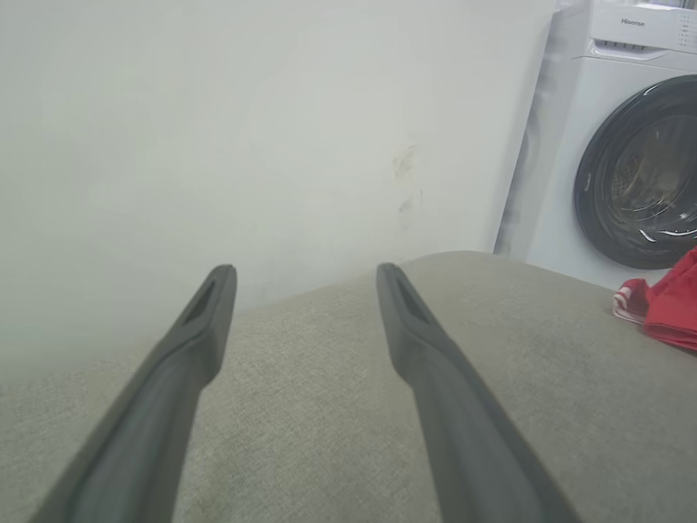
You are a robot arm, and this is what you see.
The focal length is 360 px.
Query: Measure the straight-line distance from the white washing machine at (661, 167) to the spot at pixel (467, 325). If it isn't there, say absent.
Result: Roughly 96.5 cm.
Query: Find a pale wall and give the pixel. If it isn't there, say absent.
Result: (146, 146)
